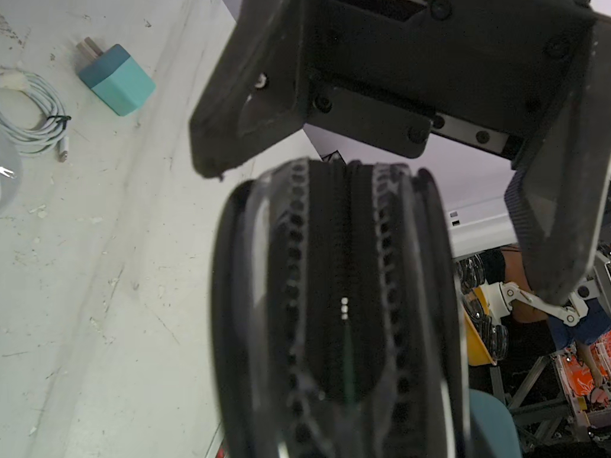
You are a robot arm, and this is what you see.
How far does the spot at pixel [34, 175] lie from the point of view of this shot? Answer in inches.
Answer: About 12.6 inches.
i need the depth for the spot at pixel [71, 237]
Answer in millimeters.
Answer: About 328 millimeters.
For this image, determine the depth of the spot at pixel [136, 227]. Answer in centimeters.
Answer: About 37.4 centimeters.
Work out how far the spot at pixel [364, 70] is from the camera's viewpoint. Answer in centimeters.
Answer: About 14.9 centimeters.
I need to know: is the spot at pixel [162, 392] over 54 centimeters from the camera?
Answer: No.
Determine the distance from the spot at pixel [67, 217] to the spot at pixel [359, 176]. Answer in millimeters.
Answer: About 312 millimeters.
